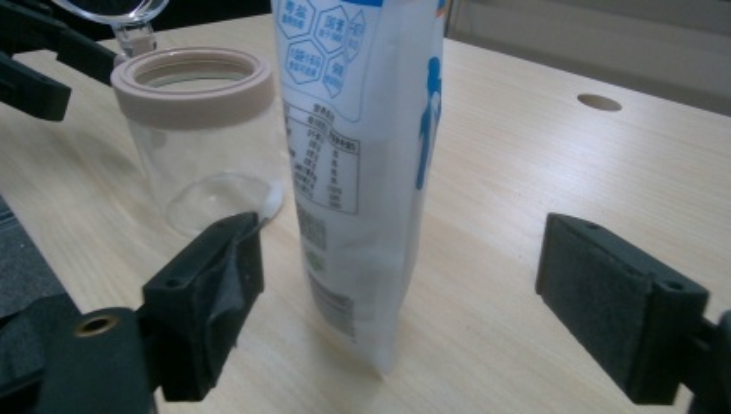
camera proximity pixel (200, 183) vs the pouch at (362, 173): pouch at (362, 173)
